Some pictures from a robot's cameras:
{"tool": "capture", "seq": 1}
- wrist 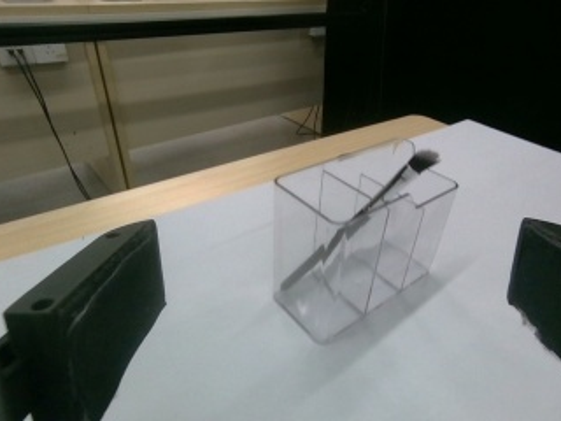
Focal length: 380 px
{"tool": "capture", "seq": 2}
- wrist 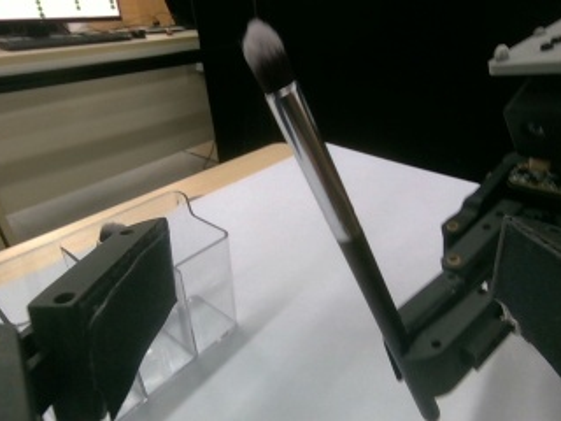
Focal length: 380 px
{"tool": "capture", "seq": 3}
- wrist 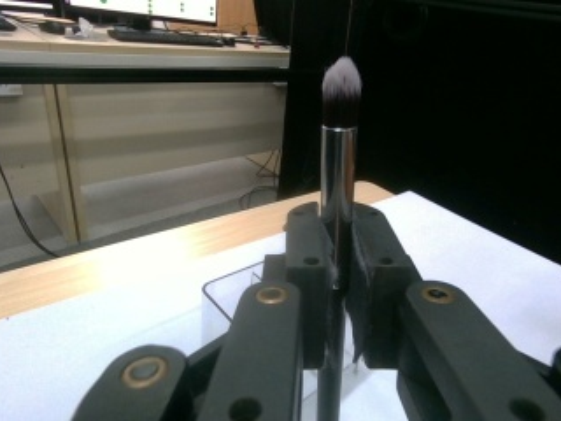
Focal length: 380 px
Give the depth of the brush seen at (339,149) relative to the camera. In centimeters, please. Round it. 9
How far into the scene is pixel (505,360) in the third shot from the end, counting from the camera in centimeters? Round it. 25
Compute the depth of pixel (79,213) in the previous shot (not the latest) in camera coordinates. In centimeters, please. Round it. 170
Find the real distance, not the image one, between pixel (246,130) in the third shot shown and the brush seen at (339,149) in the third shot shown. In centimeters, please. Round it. 177
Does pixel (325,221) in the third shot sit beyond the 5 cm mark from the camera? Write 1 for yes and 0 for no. 1
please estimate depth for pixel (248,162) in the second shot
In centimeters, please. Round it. 64
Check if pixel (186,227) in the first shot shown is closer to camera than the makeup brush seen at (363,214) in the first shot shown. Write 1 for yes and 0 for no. 0
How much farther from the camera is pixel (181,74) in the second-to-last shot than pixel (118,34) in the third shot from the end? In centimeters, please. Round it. 78
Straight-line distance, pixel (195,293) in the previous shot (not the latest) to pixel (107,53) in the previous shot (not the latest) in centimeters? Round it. 138
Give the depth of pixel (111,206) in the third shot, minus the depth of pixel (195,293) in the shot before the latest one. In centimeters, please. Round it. 151
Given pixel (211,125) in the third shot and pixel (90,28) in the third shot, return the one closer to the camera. pixel (90,28) in the third shot
